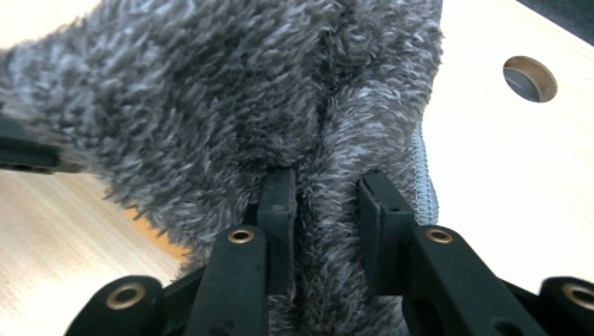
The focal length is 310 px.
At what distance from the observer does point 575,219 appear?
8.74 inches

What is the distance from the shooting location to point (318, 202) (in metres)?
0.09

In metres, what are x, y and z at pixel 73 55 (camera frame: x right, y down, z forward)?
(-0.048, -0.024, 0.064)

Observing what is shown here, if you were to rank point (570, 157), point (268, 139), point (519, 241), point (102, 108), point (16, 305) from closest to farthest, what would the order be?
point (102, 108), point (268, 139), point (16, 305), point (519, 241), point (570, 157)

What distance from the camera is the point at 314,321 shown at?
0.09 metres

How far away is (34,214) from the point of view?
180 millimetres

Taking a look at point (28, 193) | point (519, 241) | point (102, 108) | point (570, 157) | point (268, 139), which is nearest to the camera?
point (102, 108)

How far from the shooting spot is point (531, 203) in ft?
0.73

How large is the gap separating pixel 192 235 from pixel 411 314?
61 mm

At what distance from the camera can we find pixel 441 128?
0.24m

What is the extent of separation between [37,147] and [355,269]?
0.325 ft

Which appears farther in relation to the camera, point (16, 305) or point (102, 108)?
point (16, 305)

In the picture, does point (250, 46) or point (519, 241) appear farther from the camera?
point (519, 241)

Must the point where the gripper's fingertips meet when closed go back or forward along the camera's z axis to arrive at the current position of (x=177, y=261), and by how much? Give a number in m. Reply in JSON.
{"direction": "forward", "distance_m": 0.068}

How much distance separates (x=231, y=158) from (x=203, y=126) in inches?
0.52

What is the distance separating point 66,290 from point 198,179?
0.15m

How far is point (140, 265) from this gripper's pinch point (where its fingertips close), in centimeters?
13.0

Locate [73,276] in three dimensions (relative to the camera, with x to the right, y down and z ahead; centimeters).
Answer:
(-12.6, 6.2, 17.1)

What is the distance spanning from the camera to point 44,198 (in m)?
0.18

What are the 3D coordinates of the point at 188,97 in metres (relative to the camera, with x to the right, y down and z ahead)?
(-0.026, -0.017, 0.073)

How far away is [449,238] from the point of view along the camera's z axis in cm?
7.0

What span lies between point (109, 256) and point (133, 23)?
0.519 feet

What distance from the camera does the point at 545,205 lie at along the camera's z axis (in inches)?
8.79

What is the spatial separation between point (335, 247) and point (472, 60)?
0.26m

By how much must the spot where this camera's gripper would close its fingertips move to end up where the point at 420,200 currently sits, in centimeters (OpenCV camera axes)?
(3.8, 0.6, 0.3)

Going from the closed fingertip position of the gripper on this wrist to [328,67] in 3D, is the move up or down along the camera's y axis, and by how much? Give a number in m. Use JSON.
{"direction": "up", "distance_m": 0.037}

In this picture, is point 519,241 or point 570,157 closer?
point 519,241
